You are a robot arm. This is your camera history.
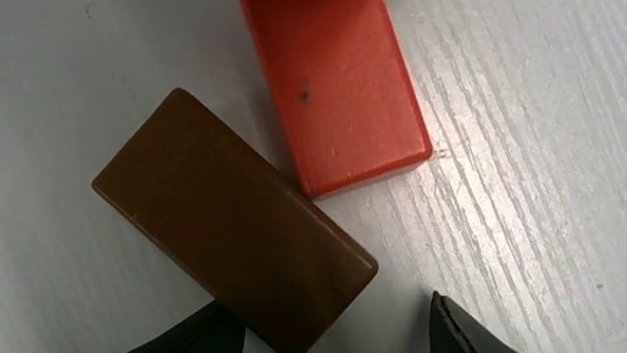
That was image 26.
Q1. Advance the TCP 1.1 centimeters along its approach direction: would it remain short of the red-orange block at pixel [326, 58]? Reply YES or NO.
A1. YES

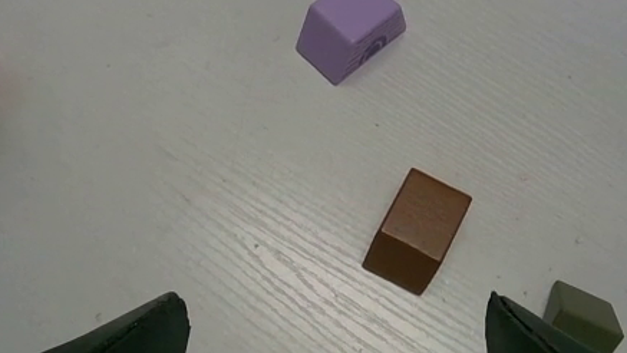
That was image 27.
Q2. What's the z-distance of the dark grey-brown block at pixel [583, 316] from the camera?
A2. Maybe 23 centimeters.

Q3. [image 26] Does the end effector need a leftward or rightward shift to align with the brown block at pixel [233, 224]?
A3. Pretty sure it's left.

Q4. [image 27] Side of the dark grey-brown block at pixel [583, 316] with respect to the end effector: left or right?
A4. Easy: right.

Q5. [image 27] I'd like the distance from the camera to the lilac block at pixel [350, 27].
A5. It's 26 centimeters away.

